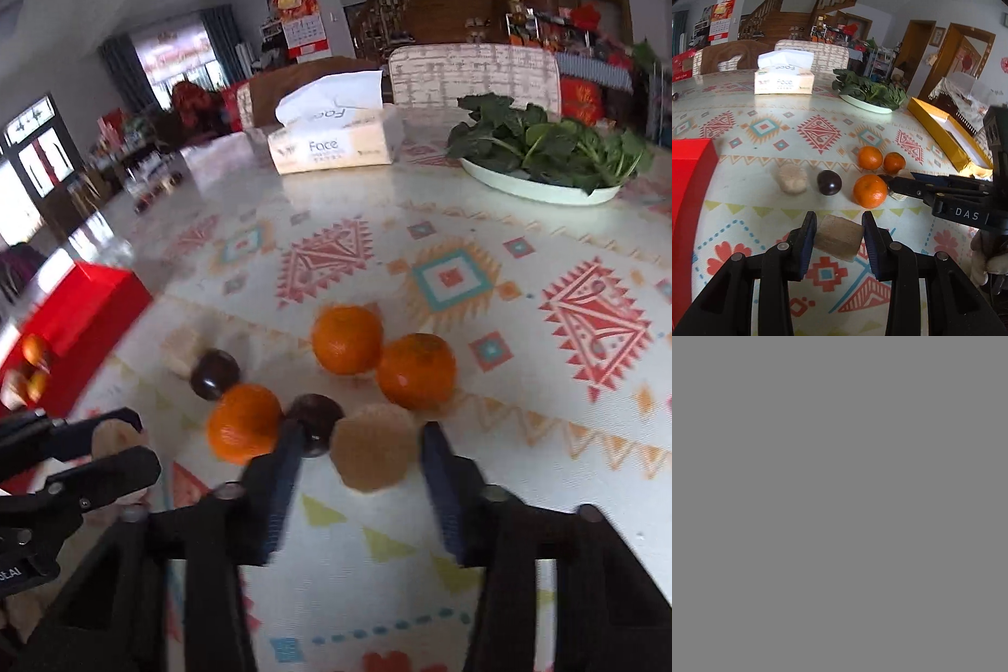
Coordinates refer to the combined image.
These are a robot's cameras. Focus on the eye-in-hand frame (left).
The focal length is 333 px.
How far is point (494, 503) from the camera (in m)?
0.07
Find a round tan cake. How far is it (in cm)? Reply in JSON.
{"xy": [375, 446], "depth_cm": 11.1}
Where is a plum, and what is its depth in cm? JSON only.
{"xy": [316, 420], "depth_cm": 12.6}
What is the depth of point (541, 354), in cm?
14.4
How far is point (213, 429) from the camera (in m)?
0.12
